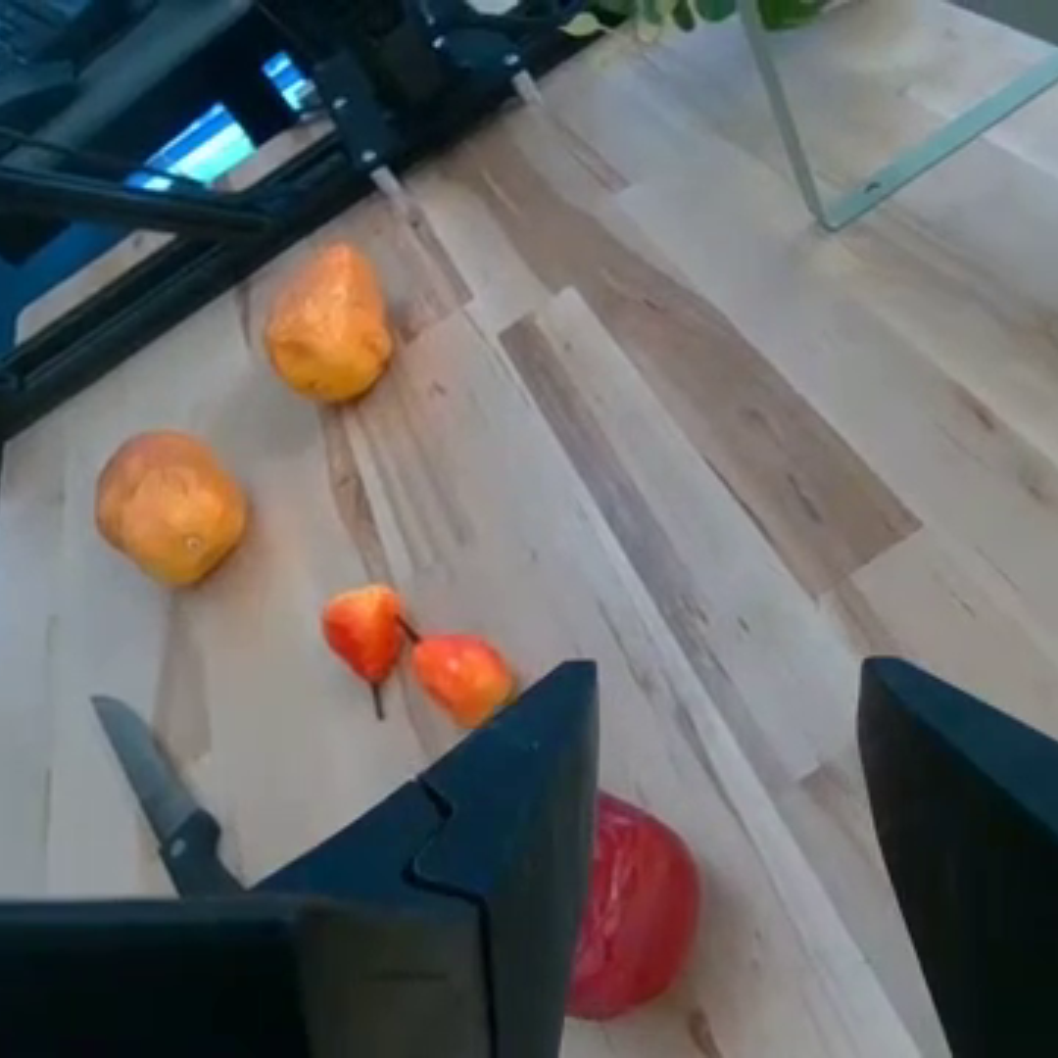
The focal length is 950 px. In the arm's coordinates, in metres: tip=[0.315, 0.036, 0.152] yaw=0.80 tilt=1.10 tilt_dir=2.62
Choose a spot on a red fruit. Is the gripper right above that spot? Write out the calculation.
Red fruit: at (362, 615)
Where the gripper would land: (1006, 1002)
Error right in the picture ≈ -0.196 m
Error up in the picture ≈ 0.144 m
Picture right, in the arm's axes = (cos(yaw), sin(yaw)) = (cos(0.80), sin(0.80)) = (0.697, 0.717)
Picture up, in the arm's axes = (-sin(yaw), cos(yaw)) = (-0.717, 0.697)
Move = error right × picture right + error up × picture up = -0.196 × (0.697, 0.717) + 0.144 × (-0.717, 0.697) = (-0.240, -0.040) m
New position = tip + move = (0.315, 0.036) + (-0.240, -0.040) = (0.075, -0.004) m
Distance to move = √((-0.240)² + (-0.040)²) = 0.243 m
Lined up (within 0.02 m)? 0.243 ≥ 0.02, so no
